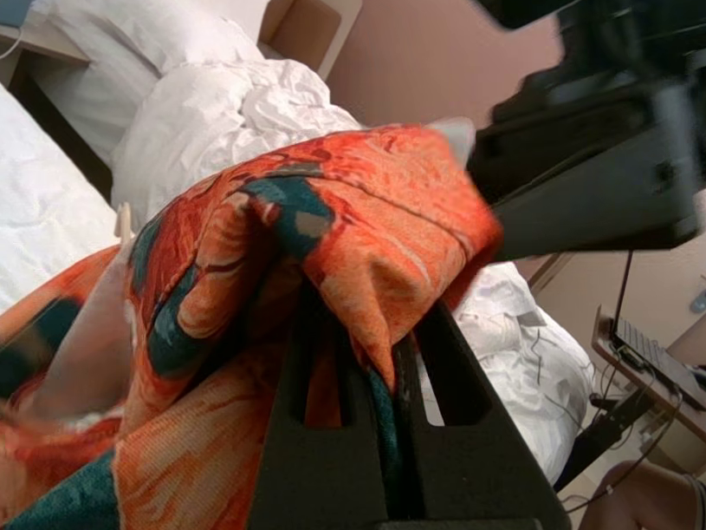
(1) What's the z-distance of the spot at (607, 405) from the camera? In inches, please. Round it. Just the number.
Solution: 54
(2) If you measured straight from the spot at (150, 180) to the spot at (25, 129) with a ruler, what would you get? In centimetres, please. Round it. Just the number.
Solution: 32
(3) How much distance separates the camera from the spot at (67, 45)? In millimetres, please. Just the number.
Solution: 1046
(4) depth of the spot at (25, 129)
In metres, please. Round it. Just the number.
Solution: 0.73
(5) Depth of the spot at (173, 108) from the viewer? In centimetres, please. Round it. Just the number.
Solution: 101
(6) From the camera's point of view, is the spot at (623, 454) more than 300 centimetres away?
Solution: No.
